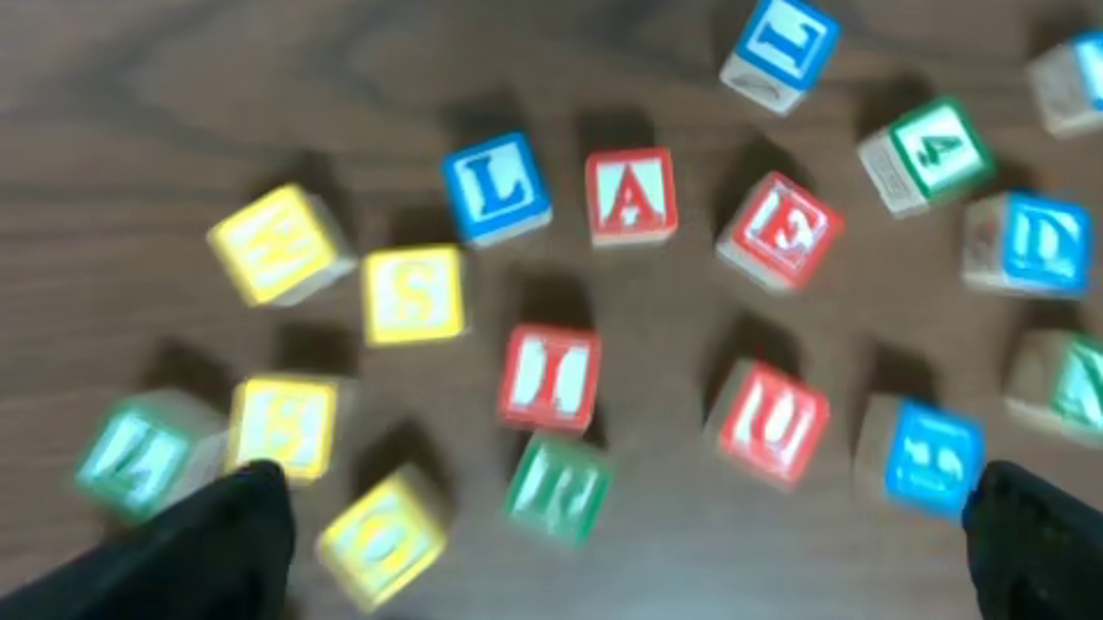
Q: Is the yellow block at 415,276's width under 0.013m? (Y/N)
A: N
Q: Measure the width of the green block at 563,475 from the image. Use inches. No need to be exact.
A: 1in
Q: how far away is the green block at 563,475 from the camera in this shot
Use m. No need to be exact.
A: The green block at 563,475 sits about 0.25m away.
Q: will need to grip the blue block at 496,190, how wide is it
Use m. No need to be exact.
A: I'd estimate 0.03m.
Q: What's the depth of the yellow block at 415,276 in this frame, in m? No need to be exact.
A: Somewhere near 0.25m.
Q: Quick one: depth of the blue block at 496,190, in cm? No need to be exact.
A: I'd estimate 26cm.
